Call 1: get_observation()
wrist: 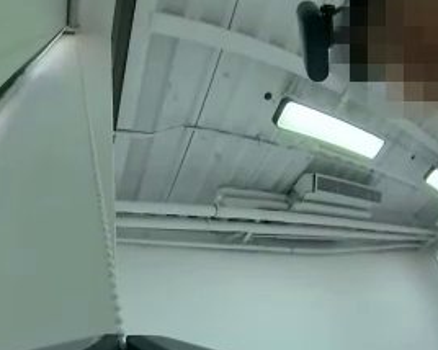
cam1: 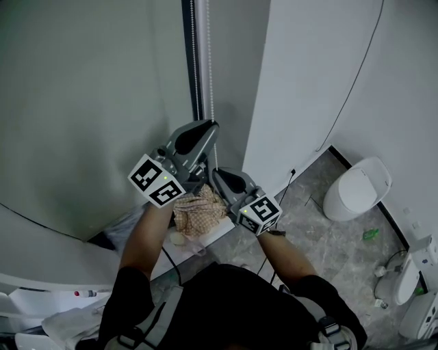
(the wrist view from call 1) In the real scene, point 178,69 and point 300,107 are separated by 0.76 m, point to point.
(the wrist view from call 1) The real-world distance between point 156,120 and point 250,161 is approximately 0.89 m.
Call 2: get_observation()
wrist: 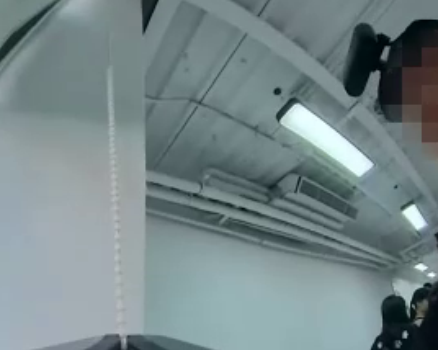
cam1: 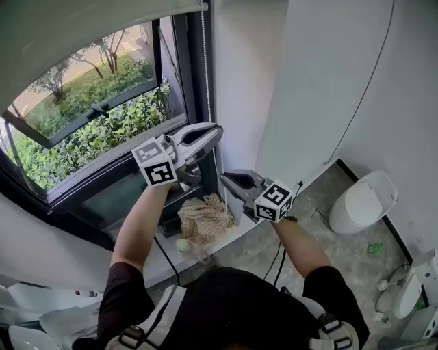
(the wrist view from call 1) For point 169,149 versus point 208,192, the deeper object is point 208,192.
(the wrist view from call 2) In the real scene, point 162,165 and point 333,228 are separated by 2.29 m, point to point.
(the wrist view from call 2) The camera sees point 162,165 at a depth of 2.18 m.
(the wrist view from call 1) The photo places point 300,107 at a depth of 1.59 m.
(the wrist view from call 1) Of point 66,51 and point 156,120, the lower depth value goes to point 66,51.
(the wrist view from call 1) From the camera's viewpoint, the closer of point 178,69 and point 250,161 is point 178,69.
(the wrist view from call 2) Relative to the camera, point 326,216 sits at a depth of 2.95 m.
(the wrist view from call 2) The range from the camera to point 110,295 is 0.17 m.
